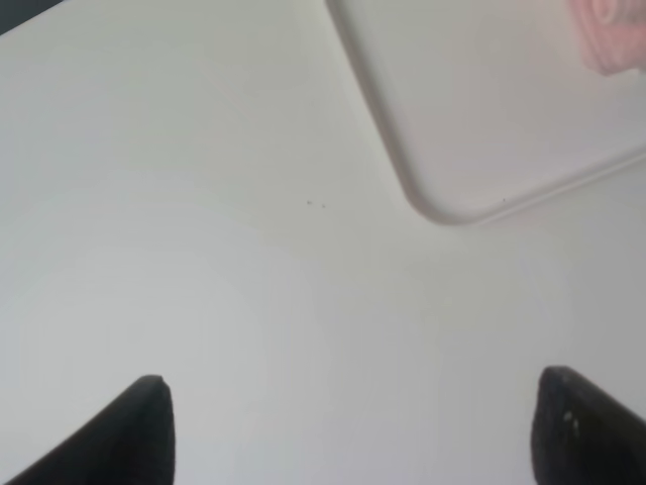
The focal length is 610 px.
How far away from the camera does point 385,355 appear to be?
372 mm

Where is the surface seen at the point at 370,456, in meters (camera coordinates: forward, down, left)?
(0.375, 0.131, -0.029)

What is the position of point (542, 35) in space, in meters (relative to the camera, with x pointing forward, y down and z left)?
(0.352, -0.116, -0.125)

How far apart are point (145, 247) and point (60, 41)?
144 mm

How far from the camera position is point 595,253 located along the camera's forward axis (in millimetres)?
352

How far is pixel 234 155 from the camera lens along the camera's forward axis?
0.384m

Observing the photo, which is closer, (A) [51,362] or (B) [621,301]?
(B) [621,301]

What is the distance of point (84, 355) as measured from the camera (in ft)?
1.319

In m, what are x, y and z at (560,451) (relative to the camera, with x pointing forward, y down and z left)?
(0.099, 0.034, -0.038)

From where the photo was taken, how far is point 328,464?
37.9 centimetres

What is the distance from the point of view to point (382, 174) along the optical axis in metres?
0.370

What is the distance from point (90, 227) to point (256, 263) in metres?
0.112

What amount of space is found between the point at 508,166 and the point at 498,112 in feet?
0.103

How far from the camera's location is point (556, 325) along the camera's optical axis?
0.356 m

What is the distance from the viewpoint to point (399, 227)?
0.369m

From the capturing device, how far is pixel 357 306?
0.374 meters

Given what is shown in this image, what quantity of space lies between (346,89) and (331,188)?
0.060 meters

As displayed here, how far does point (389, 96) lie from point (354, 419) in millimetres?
196

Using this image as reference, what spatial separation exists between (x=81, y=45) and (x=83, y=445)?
36.9 cm
